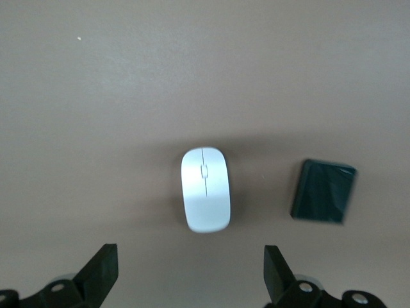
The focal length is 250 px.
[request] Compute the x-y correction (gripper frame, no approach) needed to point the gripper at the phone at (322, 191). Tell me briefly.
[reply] Move the gripper 6.6 inches right and 0.0 inches up.
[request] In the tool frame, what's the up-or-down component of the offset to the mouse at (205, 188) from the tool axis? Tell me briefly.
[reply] About 0.4 inches up.
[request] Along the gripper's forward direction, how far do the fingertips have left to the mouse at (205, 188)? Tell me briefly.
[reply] 5.8 inches forward.
